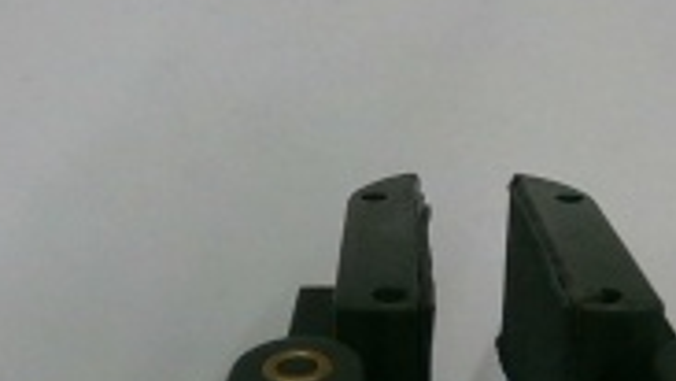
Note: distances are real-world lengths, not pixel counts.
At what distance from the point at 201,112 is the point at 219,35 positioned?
1.9 centimetres

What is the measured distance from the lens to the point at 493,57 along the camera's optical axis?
16.2 centimetres

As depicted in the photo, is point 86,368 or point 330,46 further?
point 330,46

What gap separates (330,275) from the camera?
13.6 centimetres

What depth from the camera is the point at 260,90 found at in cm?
16.0

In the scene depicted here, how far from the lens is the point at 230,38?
0.546ft

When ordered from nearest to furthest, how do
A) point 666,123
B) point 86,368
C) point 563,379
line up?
point 563,379, point 86,368, point 666,123

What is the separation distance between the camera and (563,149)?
0.493 feet

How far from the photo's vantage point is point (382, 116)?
0.510 feet

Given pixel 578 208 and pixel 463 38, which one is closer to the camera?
pixel 578 208

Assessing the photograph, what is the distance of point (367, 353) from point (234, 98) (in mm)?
89

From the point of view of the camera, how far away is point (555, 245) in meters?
0.09

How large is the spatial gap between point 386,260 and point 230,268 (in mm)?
58

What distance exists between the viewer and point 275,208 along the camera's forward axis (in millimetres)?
146

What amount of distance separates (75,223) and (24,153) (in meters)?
0.02

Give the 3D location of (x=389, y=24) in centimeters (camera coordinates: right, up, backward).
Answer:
(1.1, 3.3, -16.7)

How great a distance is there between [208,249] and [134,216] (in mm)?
15

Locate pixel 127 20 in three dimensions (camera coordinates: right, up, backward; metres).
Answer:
(-0.041, 0.033, -0.170)

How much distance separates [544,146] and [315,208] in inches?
1.77

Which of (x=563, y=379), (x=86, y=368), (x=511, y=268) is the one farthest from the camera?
(x=86, y=368)

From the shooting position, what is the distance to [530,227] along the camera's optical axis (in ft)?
0.31

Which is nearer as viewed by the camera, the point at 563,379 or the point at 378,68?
the point at 563,379

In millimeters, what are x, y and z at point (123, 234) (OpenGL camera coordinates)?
(-37, -8, -145)
